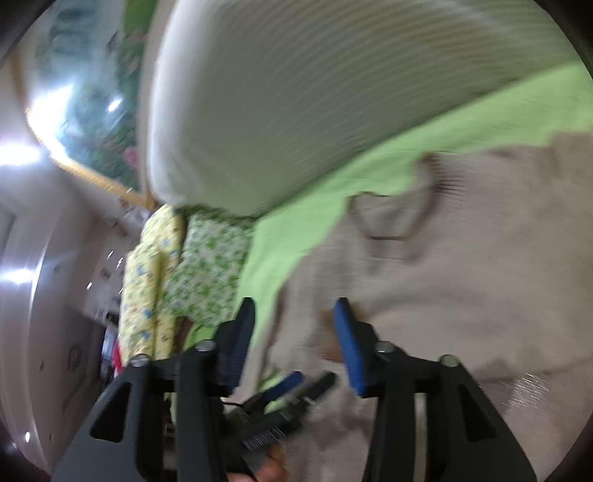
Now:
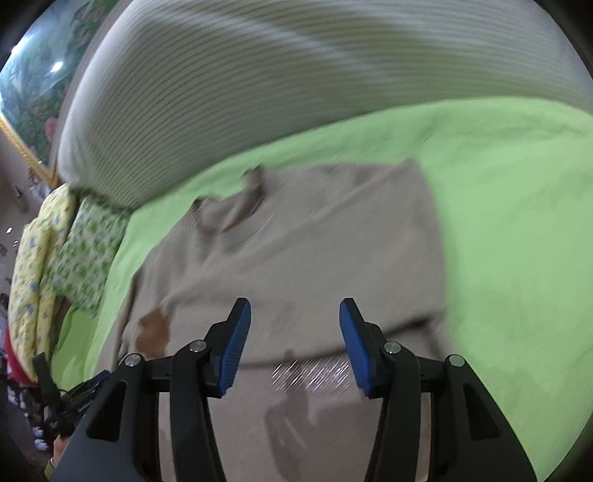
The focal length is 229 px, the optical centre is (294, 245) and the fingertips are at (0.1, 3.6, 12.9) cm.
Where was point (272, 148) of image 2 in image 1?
[431, 130]
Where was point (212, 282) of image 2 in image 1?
[393, 296]
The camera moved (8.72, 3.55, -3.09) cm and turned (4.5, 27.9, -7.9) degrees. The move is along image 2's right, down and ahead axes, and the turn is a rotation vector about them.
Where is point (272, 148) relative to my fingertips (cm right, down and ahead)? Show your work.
Same point in image 1: (431, 130)
Lens distortion: too large to triangulate
Estimated depth ≈ 29.9 cm
Right of the camera ≈ -3.1 cm
Down from the camera ≈ -13.6 cm
From the fingertips = (right, down, depth) - fingertips = (-3.1, -13.6, 29.9) - (0.1, 3.6, 12.9) = (-3.2, -17.2, 17.0) cm
If I closed now, would that point be between the fingertips? no
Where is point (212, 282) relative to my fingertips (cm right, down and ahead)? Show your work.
Same point in image 1: (393, 296)
Lens distortion: too large to triangulate
Estimated depth ≈ 27.8 cm
Right of the camera ≈ -10.6 cm
Down from the camera ≈ 4.8 cm
From the fingertips = (right, down, depth) - fingertips = (-10.6, 4.8, 27.8) - (0.1, 3.6, 12.9) = (-10.7, 1.2, 14.9) cm
If I closed now, would that point be between the fingertips? no
